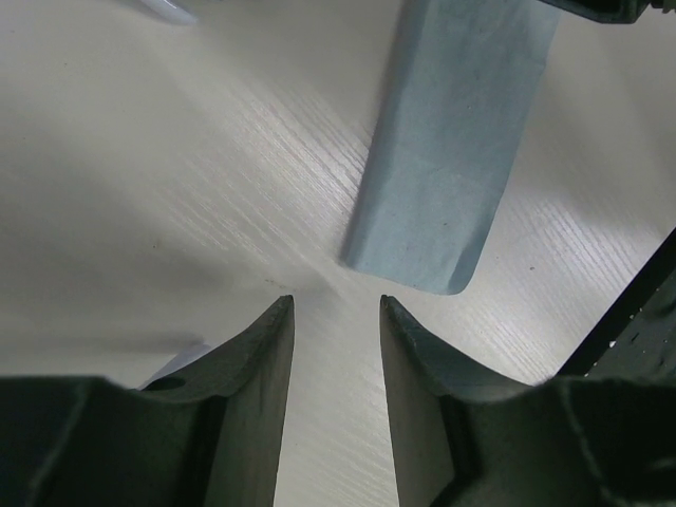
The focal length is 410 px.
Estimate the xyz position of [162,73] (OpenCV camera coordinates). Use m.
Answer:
(-0.060, -0.061, 0.137)

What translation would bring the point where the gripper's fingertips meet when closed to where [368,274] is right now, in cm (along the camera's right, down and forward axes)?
(1.4, -1.0, 3.1)

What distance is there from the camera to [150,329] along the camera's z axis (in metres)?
0.153

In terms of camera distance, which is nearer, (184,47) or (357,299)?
(184,47)

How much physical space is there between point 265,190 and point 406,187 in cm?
6.1

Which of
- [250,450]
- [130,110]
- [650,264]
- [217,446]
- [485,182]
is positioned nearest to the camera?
[217,446]

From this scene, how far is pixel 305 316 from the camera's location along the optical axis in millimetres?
174

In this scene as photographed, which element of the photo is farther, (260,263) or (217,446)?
(260,263)

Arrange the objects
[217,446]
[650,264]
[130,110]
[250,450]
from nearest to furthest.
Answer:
[217,446] < [250,450] < [130,110] < [650,264]

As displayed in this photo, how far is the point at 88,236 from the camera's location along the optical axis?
5.50 inches

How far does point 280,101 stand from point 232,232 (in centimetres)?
5.2

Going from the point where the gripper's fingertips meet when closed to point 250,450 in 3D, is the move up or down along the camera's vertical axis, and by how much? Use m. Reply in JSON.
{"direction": "down", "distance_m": 0.019}

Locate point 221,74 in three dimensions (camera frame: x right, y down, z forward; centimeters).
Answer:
(-4.2, -6.3, 14.3)

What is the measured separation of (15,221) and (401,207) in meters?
0.140

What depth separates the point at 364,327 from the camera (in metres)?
0.186

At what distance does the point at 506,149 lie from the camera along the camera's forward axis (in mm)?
192

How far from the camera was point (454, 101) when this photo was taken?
177mm

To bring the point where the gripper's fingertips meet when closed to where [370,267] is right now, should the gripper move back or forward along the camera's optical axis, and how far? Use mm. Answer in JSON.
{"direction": "forward", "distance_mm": 31}

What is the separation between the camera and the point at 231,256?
158 millimetres

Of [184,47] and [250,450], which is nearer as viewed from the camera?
[250,450]

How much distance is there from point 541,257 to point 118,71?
8.01 inches

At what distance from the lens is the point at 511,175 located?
0.197 m

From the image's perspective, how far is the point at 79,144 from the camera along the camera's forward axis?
13.3 cm

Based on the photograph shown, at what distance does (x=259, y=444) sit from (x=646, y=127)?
252 millimetres

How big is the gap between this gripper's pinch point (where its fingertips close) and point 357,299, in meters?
0.033

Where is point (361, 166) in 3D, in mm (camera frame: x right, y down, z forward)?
(9, -36, 169)

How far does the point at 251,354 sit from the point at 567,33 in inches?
7.97
